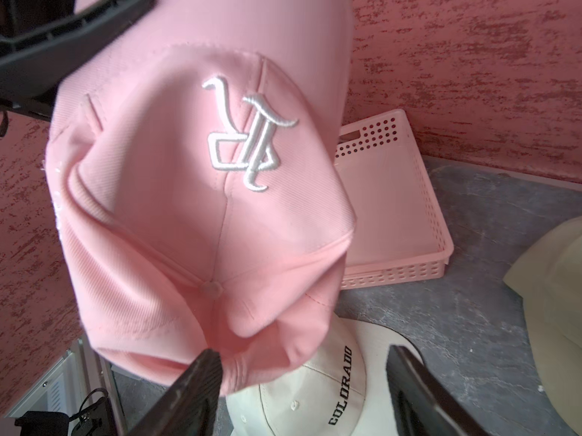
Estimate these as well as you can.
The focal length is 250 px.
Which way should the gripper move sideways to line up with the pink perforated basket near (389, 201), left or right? right
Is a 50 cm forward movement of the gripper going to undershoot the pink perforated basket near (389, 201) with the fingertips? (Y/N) N
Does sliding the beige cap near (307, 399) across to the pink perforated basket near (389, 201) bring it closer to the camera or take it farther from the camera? farther
